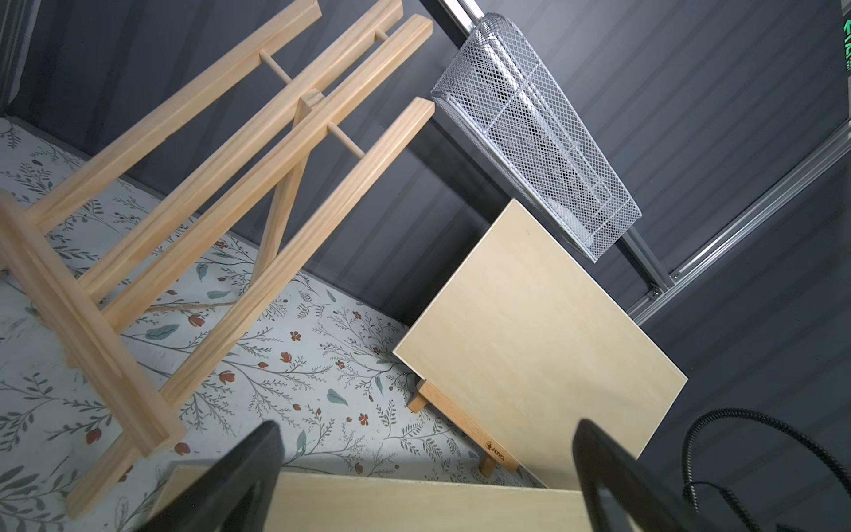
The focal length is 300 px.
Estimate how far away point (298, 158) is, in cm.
22.8
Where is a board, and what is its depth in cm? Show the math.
Position in the image: (524, 342)
Endpoints: (484, 430), (605, 292)
Apparent span = sqrt((605 - 484)^2 + (430 - 292)^2) = 184 px
Real span: about 29.4 cm
Distance from the camera = focal length * real span / apparent span = 300 * 29.4 / 184 = 47.9 cm
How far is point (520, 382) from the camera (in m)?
0.48
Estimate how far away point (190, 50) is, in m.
0.39
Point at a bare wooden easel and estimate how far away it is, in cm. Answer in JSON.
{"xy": [87, 327], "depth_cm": 18.5}
